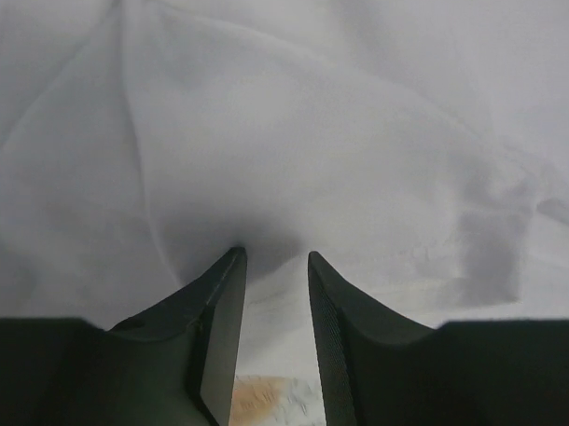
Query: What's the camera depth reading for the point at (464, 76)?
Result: The point at (464, 76) sits 15.5cm from the camera.
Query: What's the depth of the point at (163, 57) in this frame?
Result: From the lens, the point at (163, 57) is about 11.6cm away.
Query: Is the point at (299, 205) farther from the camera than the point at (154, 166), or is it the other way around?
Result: Given the point at (299, 205) and the point at (154, 166), the farther one from the lens is the point at (299, 205).
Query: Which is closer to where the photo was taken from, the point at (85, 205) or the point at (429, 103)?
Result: When the point at (85, 205) and the point at (429, 103) are compared by distance to the camera, the closer is the point at (85, 205).
